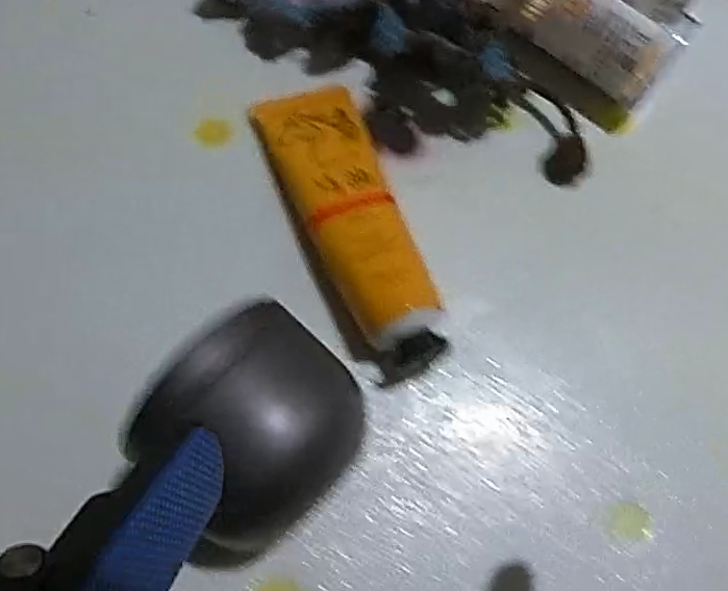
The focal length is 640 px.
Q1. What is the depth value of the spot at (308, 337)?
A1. It's 15.3 centimetres away.

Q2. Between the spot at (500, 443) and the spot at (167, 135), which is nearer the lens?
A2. Pretty sure it's the spot at (500, 443).

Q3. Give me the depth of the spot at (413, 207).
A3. 21.7 centimetres, roughly.

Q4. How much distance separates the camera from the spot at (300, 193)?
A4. The depth is 20.1 centimetres.

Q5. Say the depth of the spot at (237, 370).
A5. The depth is 13.5 centimetres.

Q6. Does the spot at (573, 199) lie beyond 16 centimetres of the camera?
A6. yes

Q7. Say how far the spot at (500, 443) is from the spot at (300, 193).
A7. That's roughly 10.0 centimetres.

